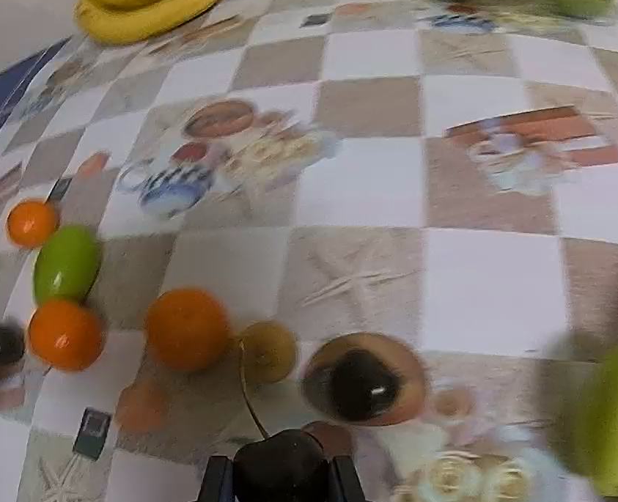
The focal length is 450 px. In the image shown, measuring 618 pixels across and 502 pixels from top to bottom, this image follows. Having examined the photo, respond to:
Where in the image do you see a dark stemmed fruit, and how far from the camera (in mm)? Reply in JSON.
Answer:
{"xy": [278, 486], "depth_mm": 102}

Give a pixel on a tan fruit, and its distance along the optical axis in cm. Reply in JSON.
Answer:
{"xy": [267, 351], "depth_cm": 17.1}

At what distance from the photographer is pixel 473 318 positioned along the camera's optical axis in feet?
0.595

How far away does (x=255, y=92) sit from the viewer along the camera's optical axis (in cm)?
30.3

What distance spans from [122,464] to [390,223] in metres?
0.172

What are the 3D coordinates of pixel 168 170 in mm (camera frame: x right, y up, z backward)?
(-89, 55, -281)

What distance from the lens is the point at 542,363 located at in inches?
6.44

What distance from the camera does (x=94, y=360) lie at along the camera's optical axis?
0.687 ft

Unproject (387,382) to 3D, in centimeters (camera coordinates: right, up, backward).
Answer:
(2.9, -4.7, -15.6)

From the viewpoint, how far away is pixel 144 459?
177 mm

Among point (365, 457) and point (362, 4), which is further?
point (362, 4)

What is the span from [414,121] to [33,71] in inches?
20.99

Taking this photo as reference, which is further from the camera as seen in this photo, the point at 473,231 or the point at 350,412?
the point at 473,231

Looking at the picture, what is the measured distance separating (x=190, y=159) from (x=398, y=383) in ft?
0.642

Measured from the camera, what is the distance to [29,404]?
0.210 meters

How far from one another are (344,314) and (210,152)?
14.4 cm

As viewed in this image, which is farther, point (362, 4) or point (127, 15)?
point (127, 15)

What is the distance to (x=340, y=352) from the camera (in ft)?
0.613

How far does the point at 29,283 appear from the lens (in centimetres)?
26.5
